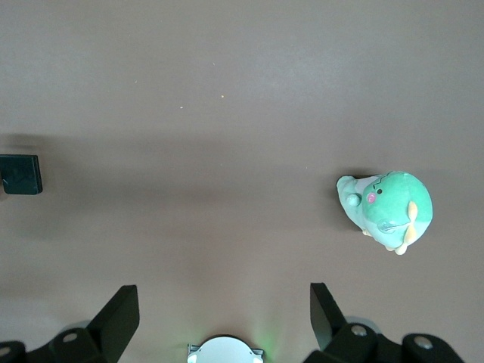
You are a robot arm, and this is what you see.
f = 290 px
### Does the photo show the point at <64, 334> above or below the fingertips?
Below.

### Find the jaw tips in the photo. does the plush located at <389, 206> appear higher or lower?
Higher.

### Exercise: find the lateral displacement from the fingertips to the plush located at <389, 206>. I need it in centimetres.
Right: 23 centimetres.

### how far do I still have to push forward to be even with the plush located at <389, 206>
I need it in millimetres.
279 millimetres.

